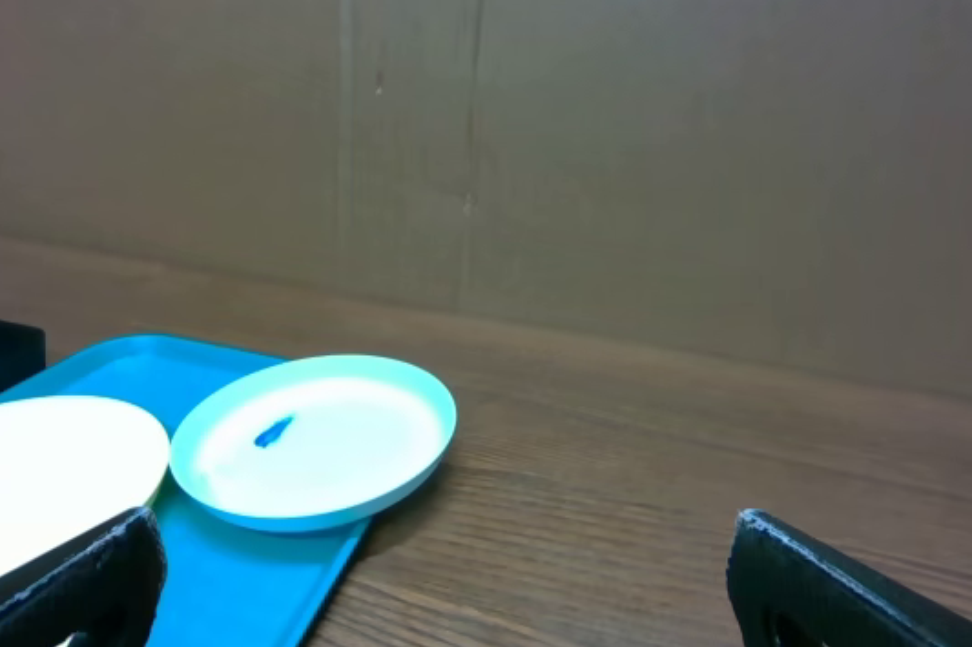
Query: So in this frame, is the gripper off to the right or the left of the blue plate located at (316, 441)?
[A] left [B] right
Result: B
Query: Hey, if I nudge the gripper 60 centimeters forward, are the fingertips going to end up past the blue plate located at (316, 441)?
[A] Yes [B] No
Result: A
